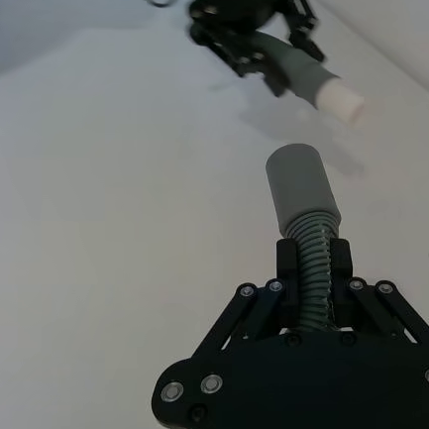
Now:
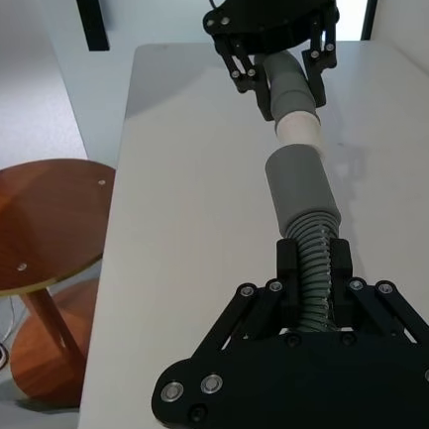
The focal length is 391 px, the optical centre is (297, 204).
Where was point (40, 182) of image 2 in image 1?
out of view
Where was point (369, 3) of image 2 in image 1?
out of view
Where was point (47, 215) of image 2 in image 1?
out of view
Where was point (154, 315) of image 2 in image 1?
[25, 320]
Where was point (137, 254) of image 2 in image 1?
[2, 245]
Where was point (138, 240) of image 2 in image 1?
[3, 228]
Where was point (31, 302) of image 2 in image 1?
out of view
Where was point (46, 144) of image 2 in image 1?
out of view
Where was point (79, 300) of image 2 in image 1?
out of view
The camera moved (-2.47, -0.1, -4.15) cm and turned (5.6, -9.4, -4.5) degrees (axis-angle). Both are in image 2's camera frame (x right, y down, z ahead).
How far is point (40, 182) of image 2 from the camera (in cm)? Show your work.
Match in image 1: out of view, so can't triangulate
Estimated depth ≈ 89.3 cm
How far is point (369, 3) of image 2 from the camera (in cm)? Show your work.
Match in image 1: out of view, so can't triangulate
Estimated depth ≈ 89.3 cm
